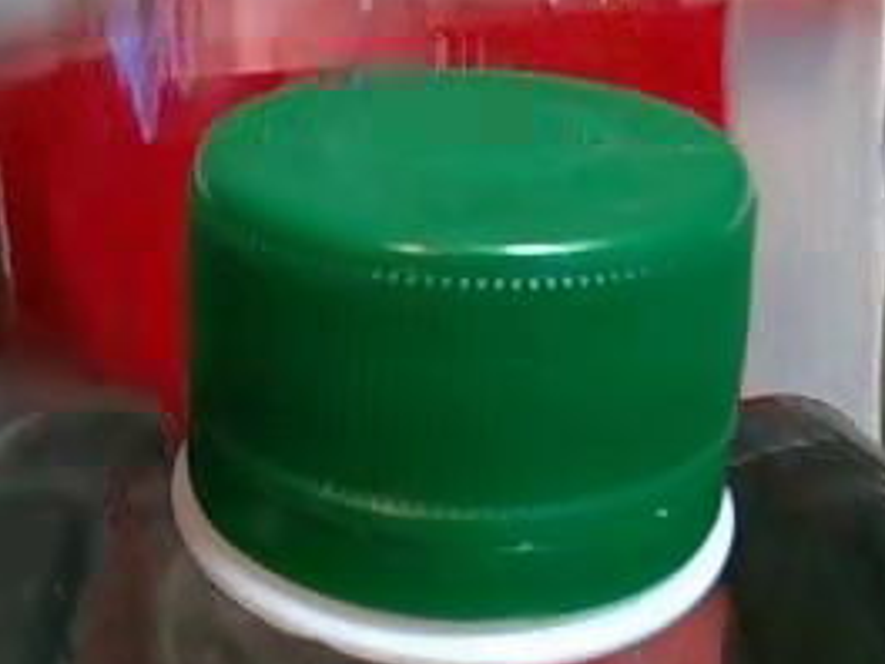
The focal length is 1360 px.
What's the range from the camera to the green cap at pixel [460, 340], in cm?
6.2 cm
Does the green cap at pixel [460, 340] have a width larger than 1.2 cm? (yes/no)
Yes
